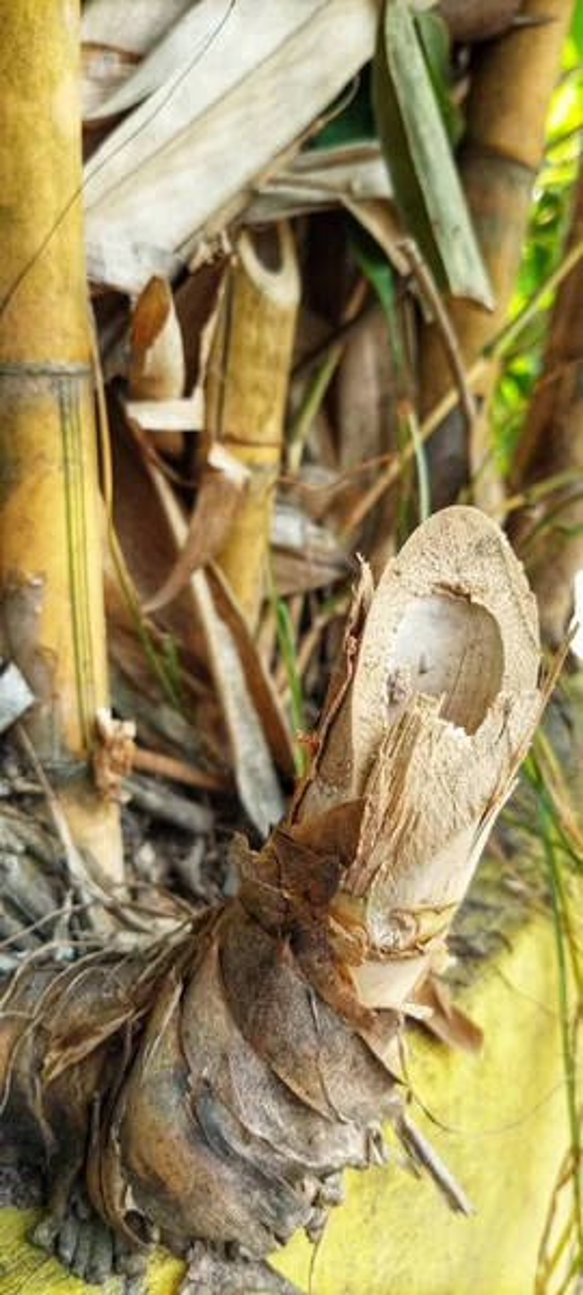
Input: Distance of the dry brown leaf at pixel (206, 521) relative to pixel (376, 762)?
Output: 313 mm.
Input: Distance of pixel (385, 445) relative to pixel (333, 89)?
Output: 297 mm.
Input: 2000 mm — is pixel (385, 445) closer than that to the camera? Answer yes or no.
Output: Yes.
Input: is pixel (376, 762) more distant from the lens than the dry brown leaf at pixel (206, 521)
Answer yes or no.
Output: No.
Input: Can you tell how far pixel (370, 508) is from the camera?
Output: 1301 mm.
